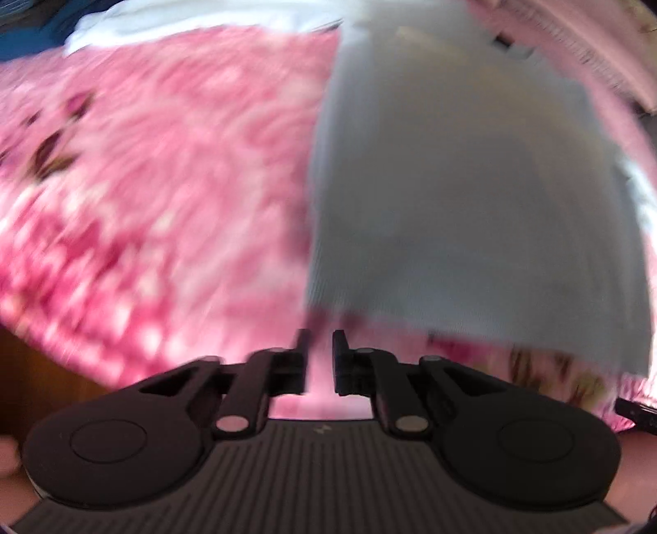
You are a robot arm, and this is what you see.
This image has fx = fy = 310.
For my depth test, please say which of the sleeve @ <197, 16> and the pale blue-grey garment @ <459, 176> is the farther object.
sleeve

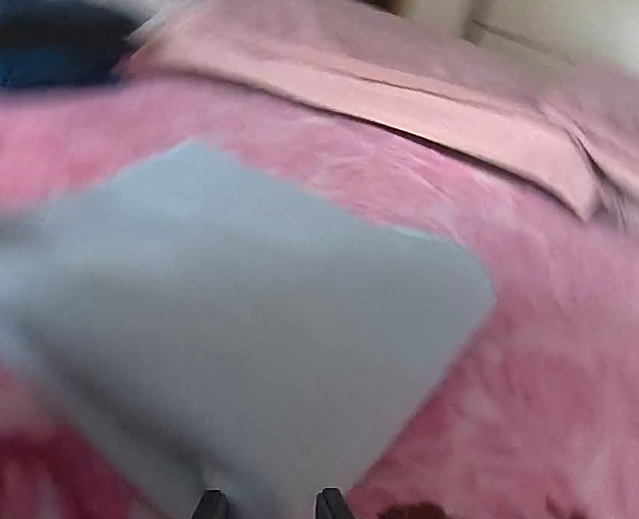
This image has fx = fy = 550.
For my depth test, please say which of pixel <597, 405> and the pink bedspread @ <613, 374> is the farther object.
pink bedspread @ <613, 374>

